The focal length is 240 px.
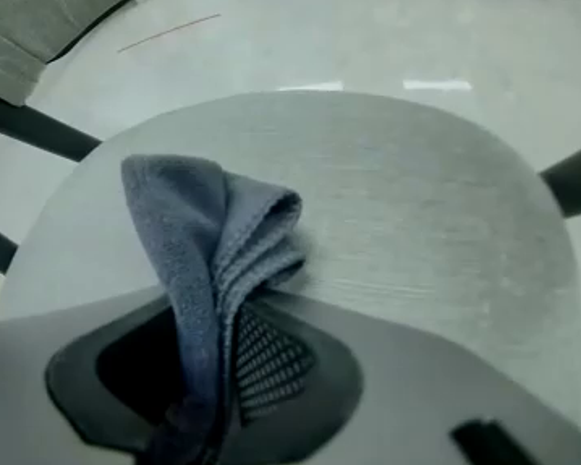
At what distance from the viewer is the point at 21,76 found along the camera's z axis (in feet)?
0.32

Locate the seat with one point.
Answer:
(413, 211)

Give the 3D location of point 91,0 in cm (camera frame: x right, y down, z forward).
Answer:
(-16.0, -19.6, 9.7)

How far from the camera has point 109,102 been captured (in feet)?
3.05

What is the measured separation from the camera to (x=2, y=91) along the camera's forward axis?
0.291 ft

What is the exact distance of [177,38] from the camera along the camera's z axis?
100.8cm

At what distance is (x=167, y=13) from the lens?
1146mm

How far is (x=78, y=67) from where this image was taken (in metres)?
1.17

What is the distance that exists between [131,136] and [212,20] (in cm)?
139.9

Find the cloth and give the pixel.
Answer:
(211, 247)

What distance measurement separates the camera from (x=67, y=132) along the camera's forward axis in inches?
6.91

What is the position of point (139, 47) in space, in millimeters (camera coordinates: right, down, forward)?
(-922, -1183, 1052)

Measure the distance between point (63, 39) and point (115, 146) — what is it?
0.403ft

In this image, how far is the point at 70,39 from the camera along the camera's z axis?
112 mm

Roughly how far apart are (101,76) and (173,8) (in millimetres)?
801
